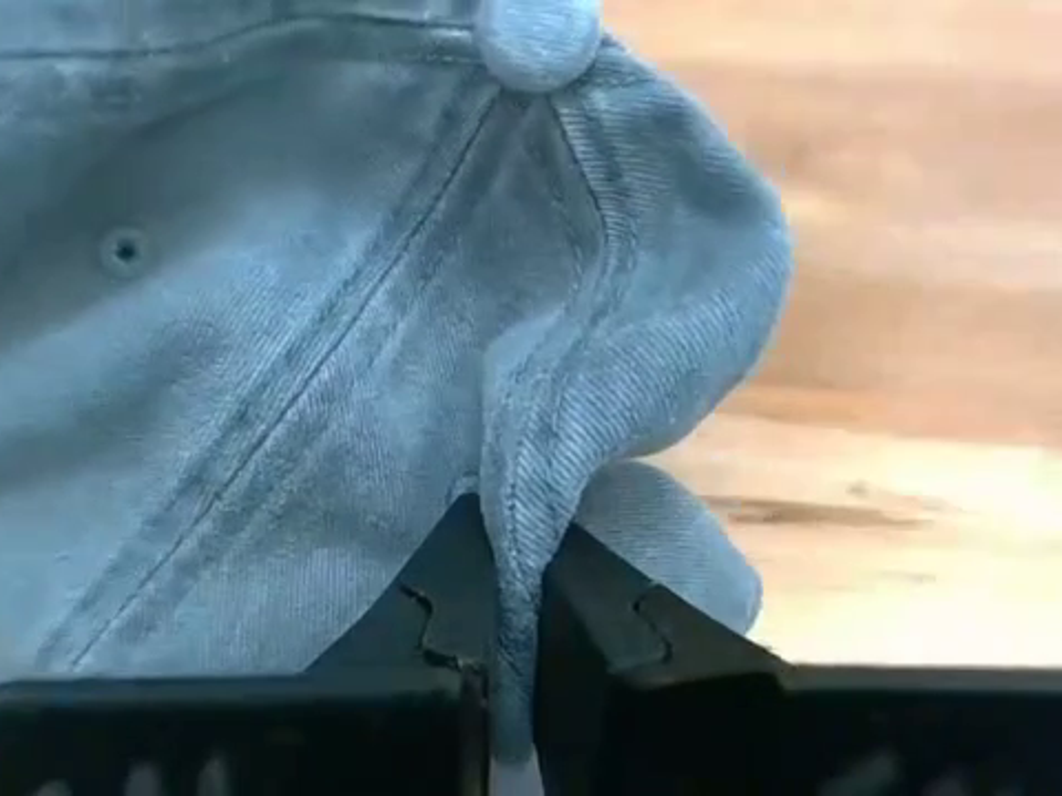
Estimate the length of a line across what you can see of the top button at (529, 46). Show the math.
Real size: about 1.8 cm
Endpoints: (479, 46), (598, 46)
Apparent size = 598 - 479 = 119 px
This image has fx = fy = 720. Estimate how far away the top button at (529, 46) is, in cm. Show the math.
Distance from the camera = focal length * real size / apparent size = 720 * 1.8 / 119 = 10.9 cm
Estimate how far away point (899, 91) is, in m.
0.14
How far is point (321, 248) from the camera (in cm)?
12.8
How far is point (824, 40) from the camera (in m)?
0.14
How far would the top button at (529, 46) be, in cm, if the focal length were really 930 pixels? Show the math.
Distance from the camera = focal length * real size / apparent size = 930 * 1.8 / 119 = 14.1 cm
